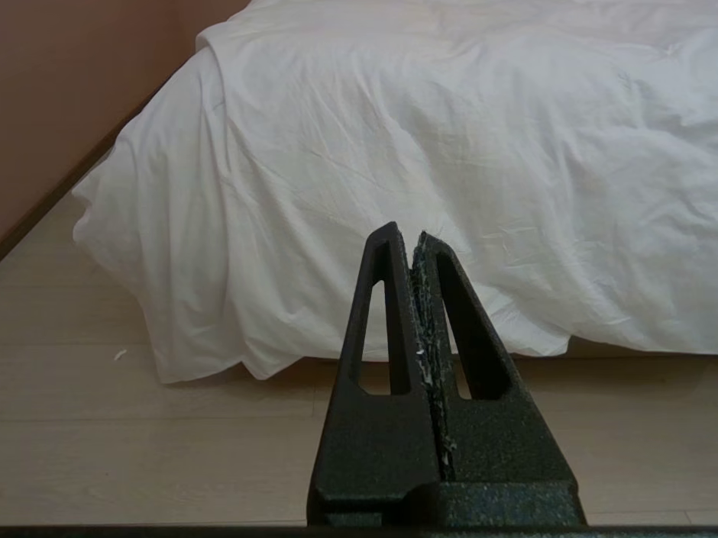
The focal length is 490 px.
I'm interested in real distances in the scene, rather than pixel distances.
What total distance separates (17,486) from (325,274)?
25.12 inches

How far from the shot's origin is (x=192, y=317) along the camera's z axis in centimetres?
81.7

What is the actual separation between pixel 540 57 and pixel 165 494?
2.889ft

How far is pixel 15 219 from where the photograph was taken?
4.642ft

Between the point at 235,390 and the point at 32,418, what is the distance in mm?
371

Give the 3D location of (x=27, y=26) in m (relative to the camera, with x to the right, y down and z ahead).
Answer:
(-0.959, -0.704, 1.461)

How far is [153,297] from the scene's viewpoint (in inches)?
32.74

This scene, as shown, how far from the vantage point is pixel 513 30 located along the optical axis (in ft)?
2.459

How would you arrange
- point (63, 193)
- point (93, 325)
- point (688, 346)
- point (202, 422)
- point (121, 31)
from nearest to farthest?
point (688, 346) < point (202, 422) < point (93, 325) < point (63, 193) < point (121, 31)

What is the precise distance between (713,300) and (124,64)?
218.0 cm

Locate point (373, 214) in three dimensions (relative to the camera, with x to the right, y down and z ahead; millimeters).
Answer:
(20, -76, 680)

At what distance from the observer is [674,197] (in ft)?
2.152

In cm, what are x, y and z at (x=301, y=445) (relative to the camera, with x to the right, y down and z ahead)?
(-10.1, 31.1, 87.7)

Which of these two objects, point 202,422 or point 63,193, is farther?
point 63,193

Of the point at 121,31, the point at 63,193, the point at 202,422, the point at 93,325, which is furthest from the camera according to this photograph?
the point at 121,31

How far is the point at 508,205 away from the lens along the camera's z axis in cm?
66.8

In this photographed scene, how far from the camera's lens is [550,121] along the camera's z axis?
0.649 m

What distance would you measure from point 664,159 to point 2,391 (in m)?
1.224

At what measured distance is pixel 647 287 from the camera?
2.305ft

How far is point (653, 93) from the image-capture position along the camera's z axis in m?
0.649

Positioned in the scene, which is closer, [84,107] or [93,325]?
[93,325]

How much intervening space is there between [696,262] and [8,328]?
4.436 feet

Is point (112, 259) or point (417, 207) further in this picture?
point (112, 259)
